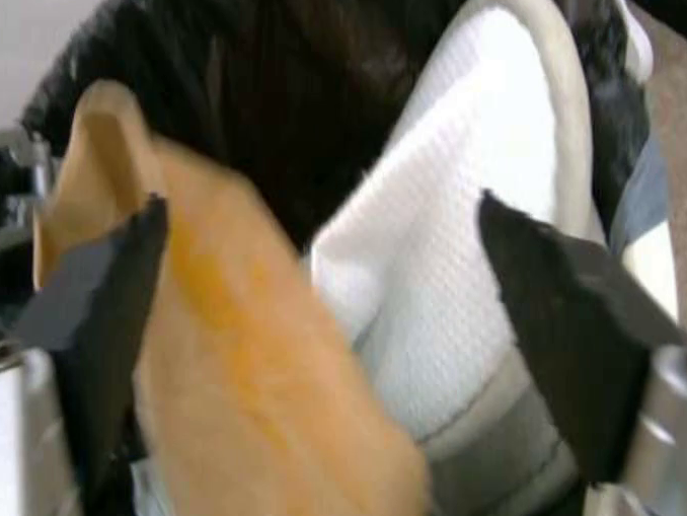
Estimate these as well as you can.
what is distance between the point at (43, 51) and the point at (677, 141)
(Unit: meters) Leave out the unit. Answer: 0.814
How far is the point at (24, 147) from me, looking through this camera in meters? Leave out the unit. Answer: 0.184
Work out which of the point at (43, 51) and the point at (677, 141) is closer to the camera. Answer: point at (43, 51)
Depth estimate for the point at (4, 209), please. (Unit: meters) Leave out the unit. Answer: 0.175
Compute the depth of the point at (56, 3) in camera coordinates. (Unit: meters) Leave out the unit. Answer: 0.441
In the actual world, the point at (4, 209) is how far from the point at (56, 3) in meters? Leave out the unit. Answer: 0.348
